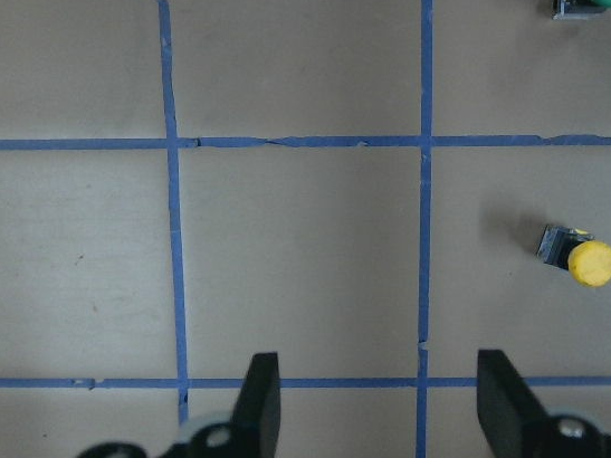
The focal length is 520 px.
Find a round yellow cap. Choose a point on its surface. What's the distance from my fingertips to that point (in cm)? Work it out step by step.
Where the fingertips would meet: at (376, 377), depth ~ 16.0 cm
Round yellow cap: at (593, 259), depth ~ 42.1 cm
Forward = object depth - fingertip depth = 42.1 - 16.0 = 26.1 cm
Right of the fingertips ~ 19.5 cm
Down from the fingertips ~ -0.1 cm
Distance = sqrt(forward**2 + right**2 + down**2) = sqrt(26.1**2 + 19.5**2 + (-0.1)**2) = 32.6 cm
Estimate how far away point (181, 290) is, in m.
0.509
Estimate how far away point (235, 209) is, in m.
0.497
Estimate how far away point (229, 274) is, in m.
0.506
